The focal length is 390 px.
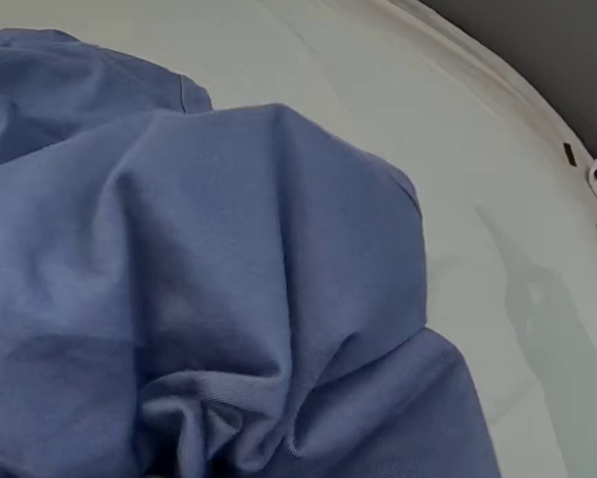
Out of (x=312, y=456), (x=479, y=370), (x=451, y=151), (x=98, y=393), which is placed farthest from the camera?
(x=451, y=151)

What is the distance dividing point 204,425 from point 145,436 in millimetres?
16

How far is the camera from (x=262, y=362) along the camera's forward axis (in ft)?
0.296

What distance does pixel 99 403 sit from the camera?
75 mm

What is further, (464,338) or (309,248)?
(464,338)

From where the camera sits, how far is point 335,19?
1.426 ft

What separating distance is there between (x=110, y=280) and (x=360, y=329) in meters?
0.064

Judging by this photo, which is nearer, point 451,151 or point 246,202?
point 246,202

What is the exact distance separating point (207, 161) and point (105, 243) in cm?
3.1

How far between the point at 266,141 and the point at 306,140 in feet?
0.042

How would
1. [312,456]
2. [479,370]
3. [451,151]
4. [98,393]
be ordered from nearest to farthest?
[98,393]
[312,456]
[479,370]
[451,151]

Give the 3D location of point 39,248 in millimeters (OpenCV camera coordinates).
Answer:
(-57, 1, 74)

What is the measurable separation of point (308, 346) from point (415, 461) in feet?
0.198

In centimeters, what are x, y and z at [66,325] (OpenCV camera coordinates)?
(-4.9, 1.8, 7.1)

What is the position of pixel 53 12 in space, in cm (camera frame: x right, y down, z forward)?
(-19.0, -20.2, 25.2)

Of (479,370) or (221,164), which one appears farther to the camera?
(479,370)

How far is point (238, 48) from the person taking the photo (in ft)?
0.962

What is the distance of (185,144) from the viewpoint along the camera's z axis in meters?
0.092

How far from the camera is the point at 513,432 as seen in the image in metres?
0.173

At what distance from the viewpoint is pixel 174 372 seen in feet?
0.299

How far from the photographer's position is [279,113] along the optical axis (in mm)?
107

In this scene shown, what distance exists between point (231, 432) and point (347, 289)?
47 mm

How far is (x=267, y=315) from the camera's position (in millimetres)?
90
